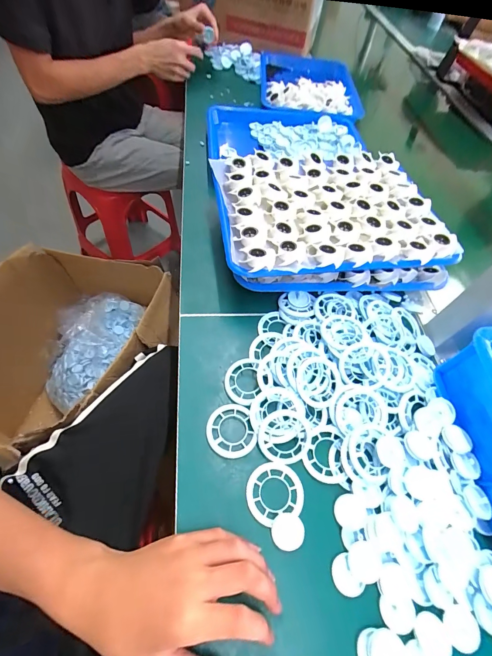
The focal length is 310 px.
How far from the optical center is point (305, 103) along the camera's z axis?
2.294 ft

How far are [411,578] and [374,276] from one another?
34.8 cm

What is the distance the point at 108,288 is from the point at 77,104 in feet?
1.517

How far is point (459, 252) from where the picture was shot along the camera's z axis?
0.431m

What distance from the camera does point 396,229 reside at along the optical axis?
440 mm

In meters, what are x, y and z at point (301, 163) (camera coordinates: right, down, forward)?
(0.091, -0.269, 0.509)

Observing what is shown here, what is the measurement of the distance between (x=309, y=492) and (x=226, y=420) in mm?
114

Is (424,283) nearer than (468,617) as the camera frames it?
No

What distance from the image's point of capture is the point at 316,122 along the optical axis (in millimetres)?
679

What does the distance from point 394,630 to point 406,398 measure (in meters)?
0.212

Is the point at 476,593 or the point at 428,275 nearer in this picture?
the point at 476,593

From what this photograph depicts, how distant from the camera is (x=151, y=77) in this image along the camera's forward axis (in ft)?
2.541

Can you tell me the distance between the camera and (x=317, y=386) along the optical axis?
1.220 feet

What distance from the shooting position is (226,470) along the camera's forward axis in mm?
330

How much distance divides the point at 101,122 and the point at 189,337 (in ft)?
2.231

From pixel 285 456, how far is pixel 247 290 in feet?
0.723

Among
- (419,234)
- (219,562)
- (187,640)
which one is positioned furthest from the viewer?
(419,234)

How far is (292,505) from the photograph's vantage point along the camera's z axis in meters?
0.314

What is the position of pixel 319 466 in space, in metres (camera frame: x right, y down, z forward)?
(0.080, 0.149, 0.335)

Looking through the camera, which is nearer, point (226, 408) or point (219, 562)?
point (219, 562)

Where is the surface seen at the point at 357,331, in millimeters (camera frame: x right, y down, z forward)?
(142, 5, 397)

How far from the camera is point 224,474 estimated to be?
0.329 metres

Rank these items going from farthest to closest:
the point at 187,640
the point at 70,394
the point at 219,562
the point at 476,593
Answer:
the point at 70,394
the point at 476,593
the point at 219,562
the point at 187,640
